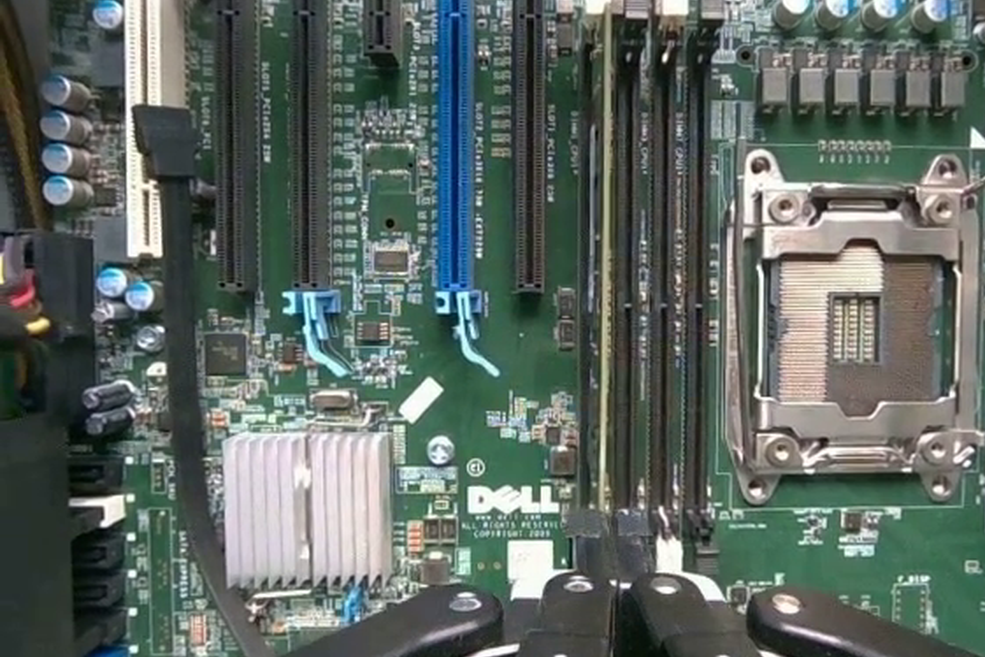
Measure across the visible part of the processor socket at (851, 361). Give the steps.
Real size ≈ 8.3 cm
Edges: (850, 184), (853, 472)
Size in pixels = √((853 - 850)² + (472 - 184)²) = 288 px
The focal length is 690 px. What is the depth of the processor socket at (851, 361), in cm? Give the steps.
Depth = focal length · real size / size in pixels = 690 · 8.3 / 288 = 19.9 cm
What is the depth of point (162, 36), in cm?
18.2
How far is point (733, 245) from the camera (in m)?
0.20
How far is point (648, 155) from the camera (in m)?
0.20
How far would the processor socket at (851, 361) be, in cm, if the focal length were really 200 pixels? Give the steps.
Depth = focal length · real size / size in pixels = 200 · 8.3 / 288 = 5.8 cm
